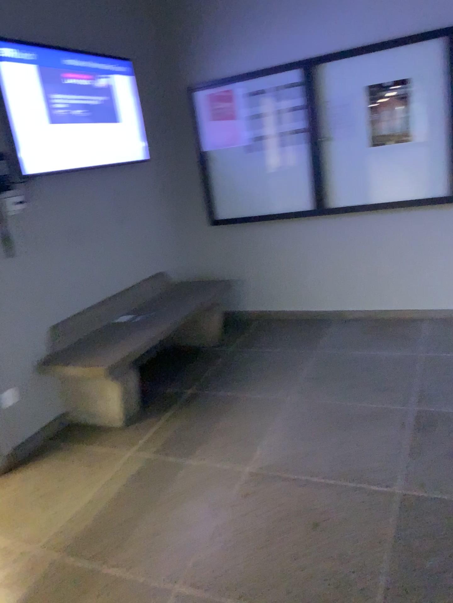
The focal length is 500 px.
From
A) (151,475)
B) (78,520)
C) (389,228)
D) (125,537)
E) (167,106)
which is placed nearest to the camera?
(125,537)

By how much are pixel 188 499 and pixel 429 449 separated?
1120 mm

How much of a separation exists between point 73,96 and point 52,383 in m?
1.79

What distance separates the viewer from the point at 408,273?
12.6 feet

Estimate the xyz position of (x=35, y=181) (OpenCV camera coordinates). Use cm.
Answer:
(-115, -69, 303)

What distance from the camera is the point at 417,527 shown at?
187 centimetres

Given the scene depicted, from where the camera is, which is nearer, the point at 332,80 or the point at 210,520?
the point at 210,520

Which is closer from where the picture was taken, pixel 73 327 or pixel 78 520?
pixel 78 520

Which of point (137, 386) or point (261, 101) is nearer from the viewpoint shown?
point (137, 386)

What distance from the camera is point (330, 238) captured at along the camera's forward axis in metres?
4.01

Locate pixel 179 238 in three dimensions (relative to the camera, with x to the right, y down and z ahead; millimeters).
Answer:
(-403, -499, 4375)

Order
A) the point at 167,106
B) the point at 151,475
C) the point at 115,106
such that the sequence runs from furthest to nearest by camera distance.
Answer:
the point at 167,106 > the point at 115,106 > the point at 151,475

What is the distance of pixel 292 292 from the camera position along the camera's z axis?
425cm

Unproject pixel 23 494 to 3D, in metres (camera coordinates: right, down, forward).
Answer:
(-0.99, 0.98, 2.45)

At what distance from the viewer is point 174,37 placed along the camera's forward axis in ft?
13.4

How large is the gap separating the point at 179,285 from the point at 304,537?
2.58m

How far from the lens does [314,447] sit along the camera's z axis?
246 cm

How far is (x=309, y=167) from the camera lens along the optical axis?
3.86m

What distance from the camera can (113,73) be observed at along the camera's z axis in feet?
11.3

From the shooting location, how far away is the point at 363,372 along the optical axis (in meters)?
3.15

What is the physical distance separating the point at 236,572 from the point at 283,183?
290 cm

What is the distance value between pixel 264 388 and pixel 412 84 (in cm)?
229

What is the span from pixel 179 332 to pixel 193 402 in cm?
89
